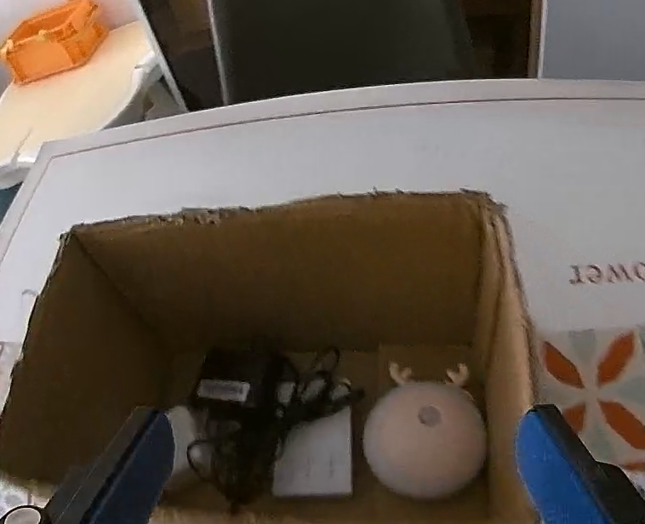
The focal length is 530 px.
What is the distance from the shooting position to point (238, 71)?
82.0 centimetres

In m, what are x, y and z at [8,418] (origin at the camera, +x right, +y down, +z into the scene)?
(-0.151, 0.074, 0.211)

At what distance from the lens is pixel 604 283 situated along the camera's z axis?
0.36 meters

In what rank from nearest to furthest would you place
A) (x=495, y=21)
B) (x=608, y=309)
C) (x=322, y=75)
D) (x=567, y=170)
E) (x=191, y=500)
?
(x=191, y=500), (x=608, y=309), (x=567, y=170), (x=322, y=75), (x=495, y=21)

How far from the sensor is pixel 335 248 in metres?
0.27

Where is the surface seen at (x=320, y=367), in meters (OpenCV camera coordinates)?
(-0.002, 0.069, 0.342)

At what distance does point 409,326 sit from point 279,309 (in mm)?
82

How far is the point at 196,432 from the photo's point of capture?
0.31 meters

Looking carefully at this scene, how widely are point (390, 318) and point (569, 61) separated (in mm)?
882

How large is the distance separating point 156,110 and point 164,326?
1113 millimetres

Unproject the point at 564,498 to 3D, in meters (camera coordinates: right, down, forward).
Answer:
(0.045, 0.044, 0.083)

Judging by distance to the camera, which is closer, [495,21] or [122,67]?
[495,21]

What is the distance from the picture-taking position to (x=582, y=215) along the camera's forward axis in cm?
39.7

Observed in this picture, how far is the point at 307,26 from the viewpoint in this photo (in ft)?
2.53

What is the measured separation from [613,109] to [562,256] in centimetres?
20.8

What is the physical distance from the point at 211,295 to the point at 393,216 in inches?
5.05

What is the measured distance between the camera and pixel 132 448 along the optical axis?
3.69 inches

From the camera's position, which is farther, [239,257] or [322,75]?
[322,75]

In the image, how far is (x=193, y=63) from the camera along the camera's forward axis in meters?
1.20

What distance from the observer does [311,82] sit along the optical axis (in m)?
0.82

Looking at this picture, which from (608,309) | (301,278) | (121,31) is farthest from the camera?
(121,31)

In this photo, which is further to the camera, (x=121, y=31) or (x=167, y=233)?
(x=121, y=31)

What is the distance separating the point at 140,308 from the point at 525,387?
9.76 inches
